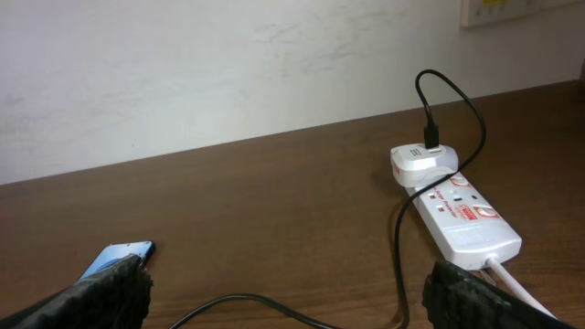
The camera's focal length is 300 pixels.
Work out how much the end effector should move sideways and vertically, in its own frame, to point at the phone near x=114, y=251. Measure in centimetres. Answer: Left: 22.6 centimeters / down: 18.8 centimeters
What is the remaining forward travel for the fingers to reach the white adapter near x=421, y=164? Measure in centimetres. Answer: About 23.6 centimeters
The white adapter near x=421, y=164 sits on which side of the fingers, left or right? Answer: Right
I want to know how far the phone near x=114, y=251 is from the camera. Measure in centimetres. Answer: About 37.8 centimeters
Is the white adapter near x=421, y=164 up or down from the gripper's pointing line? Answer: Down
